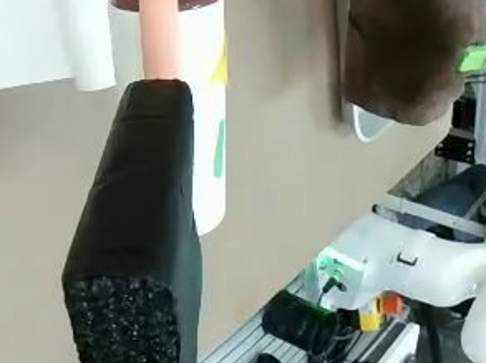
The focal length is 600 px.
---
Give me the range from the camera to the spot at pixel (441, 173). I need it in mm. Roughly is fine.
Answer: 2495mm
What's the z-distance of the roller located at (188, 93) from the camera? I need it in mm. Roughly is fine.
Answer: 172mm
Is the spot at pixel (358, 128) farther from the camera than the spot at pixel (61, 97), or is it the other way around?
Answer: the spot at pixel (358, 128)
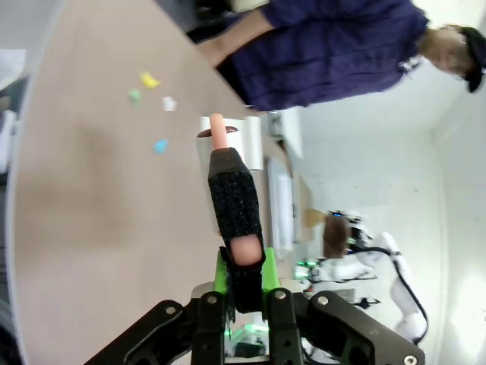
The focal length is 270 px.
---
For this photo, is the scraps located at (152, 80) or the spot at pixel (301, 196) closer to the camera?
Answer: the scraps located at (152, 80)
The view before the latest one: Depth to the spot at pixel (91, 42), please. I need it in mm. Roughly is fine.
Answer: 283mm
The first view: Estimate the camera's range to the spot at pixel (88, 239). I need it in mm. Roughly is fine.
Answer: 110mm
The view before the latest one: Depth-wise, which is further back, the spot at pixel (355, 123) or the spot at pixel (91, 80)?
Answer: the spot at pixel (355, 123)
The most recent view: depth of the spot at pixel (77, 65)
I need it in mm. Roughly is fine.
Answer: 235mm
